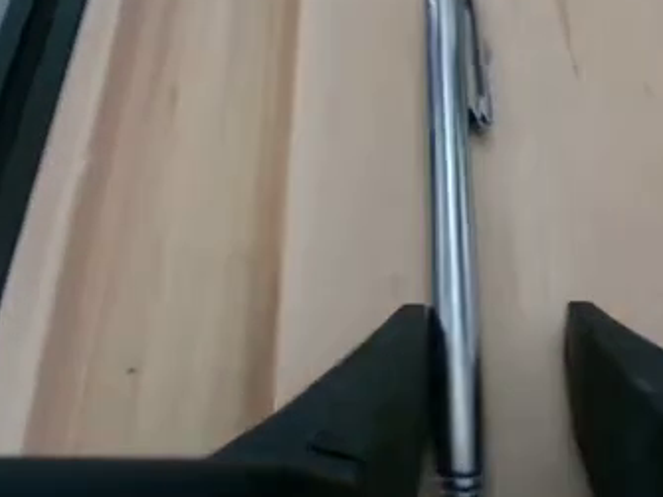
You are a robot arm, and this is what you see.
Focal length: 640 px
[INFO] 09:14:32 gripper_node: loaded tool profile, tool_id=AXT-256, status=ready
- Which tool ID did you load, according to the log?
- AXT-256
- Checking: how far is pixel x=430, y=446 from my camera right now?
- The image puts pixel x=430, y=446 at a depth of 8.7 cm.
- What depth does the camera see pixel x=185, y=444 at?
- From the viewpoint of this photo, pixel x=185, y=444 is 9.5 cm away.
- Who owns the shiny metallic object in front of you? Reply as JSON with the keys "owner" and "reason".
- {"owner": null, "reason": "I can't tell who owns it from a photo."}
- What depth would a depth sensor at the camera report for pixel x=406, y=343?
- Pixel x=406, y=343 has a depth from the camera of 8.8 cm.
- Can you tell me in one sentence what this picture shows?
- A silver pen with a clip lies on a pale wooden surface, with the black fingers of my gripper on either side of its lower end.
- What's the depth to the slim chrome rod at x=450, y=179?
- The z-distance from the camera to the slim chrome rod at x=450, y=179 is 9.8 cm.
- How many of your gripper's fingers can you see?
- Two fingers
